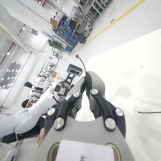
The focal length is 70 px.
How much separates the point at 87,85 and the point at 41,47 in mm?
7331

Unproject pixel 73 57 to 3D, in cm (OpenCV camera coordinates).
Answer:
(-40.1, -143.2, 416.0)

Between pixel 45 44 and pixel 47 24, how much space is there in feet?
5.973

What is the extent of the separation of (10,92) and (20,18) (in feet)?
16.185

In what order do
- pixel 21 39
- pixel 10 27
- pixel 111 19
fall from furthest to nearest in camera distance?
pixel 21 39, pixel 10 27, pixel 111 19

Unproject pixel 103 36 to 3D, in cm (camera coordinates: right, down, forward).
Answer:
(78.5, -146.0, 207.7)

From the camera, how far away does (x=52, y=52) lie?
234.35 inches

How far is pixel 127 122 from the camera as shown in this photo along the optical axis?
9.93 inches

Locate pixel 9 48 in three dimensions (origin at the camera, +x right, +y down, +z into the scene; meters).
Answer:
(-5.488, -2.546, 5.546)

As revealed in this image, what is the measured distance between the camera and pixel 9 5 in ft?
11.319

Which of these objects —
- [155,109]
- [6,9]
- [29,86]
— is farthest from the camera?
[6,9]

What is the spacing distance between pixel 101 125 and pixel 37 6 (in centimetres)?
633.5

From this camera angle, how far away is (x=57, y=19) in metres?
4.066

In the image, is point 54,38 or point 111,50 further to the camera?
point 54,38

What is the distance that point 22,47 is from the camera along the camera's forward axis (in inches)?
224.85

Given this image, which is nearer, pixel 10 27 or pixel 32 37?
pixel 10 27

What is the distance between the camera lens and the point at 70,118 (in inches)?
2.66

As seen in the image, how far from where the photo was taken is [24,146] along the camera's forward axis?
2.368 ft

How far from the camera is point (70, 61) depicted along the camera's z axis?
433.5 centimetres

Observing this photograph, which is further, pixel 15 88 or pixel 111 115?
pixel 15 88

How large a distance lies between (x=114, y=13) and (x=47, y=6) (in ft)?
17.599

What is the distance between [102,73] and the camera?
46.5 cm

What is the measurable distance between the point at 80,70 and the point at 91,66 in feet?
1.126
